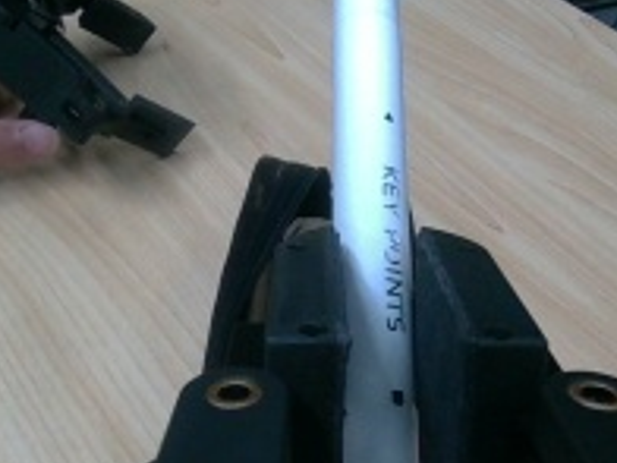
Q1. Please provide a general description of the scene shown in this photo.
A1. A pale cylindrical object with dark lettering lies between the black jaws of a gripper, above a light wood-grain surface. At the upper left, part of a hand is visible beside another black mechanical device.

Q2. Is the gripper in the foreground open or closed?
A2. Closed around an object

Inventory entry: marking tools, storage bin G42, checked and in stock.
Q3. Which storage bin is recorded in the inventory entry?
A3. Bin G42

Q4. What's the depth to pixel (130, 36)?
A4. around 414 mm

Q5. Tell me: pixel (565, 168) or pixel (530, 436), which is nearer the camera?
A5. pixel (530, 436)

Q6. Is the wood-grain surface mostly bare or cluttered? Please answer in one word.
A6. Bare

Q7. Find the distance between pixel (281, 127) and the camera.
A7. around 389 mm

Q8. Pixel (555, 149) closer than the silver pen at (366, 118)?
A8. nope

